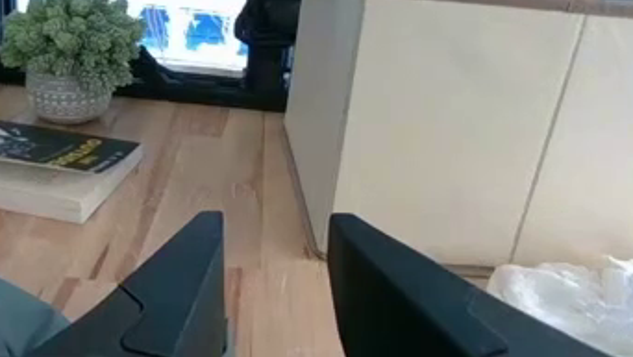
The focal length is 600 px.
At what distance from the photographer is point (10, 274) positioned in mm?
378

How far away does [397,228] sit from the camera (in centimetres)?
45.5

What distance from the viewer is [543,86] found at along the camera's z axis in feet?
1.375

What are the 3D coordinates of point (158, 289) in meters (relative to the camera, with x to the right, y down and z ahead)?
(-0.020, 0.014, 0.072)

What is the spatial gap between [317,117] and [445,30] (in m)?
0.143

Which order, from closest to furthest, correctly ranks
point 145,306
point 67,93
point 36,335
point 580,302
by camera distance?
point 145,306, point 36,335, point 580,302, point 67,93

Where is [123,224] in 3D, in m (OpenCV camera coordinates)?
(-0.153, 0.037, 0.458)

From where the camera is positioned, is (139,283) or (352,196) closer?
(139,283)

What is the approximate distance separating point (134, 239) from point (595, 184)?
0.338 m

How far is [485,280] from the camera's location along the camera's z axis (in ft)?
1.541

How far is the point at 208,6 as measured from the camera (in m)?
1.172

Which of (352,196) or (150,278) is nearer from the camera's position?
(150,278)

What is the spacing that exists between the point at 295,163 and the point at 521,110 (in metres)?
0.252

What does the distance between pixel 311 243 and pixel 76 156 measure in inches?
8.84

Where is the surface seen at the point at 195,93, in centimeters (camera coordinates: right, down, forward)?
(-15.9, -11.1, 76.3)

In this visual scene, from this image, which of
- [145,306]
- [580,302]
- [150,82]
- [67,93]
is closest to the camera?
[145,306]

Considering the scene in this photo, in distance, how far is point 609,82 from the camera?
425 mm

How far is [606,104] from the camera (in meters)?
0.433

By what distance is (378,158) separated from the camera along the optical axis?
0.427 metres

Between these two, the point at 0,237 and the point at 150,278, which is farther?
the point at 0,237

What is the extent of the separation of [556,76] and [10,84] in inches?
25.48

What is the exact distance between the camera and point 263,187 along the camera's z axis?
0.560 metres
